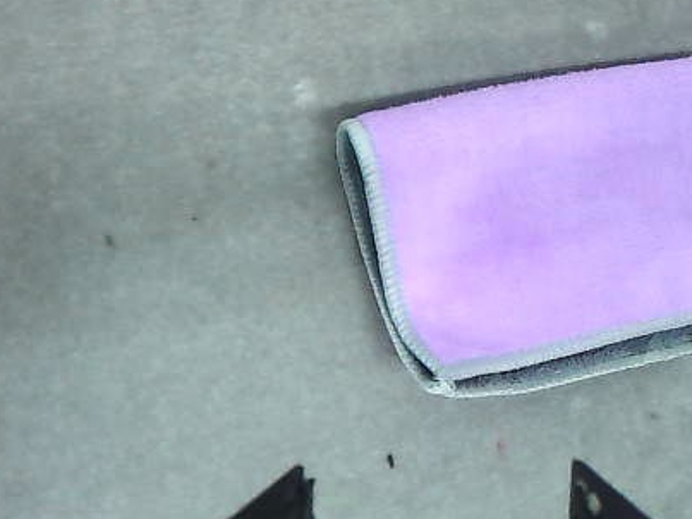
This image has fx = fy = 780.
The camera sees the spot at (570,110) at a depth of 29.8 centimetres.
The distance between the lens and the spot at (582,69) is 32.0 centimetres.
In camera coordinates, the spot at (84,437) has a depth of 26.9 centimetres.
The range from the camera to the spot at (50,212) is 27.5 centimetres.
